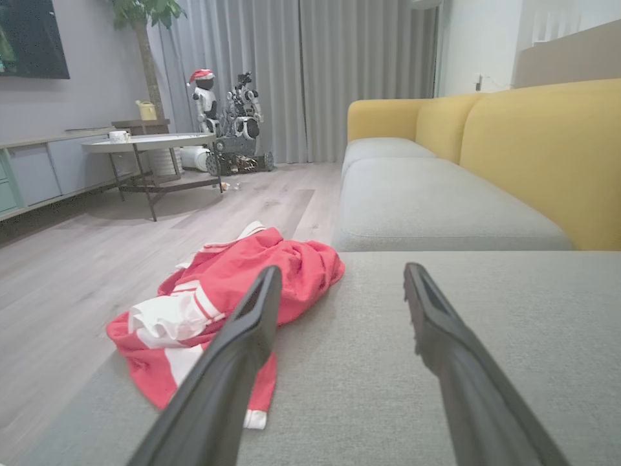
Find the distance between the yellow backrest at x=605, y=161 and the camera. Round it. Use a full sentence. Looking through the camera, the yellow backrest at x=605, y=161 is about 63 centimeters away.
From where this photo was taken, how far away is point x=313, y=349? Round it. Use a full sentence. From the lens, point x=313, y=349 is about 32 centimeters away.
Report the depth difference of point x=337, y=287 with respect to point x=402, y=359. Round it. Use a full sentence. Taking point x=402, y=359 as the reference, point x=337, y=287 is farther away by 14 centimeters.
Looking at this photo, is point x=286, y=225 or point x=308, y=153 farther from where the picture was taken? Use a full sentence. Comparing how far point x=286, y=225 and point x=308, y=153 are from the camera, the farther is point x=308, y=153.
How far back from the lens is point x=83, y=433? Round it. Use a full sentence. The scene depth at point x=83, y=433 is 27 centimeters.
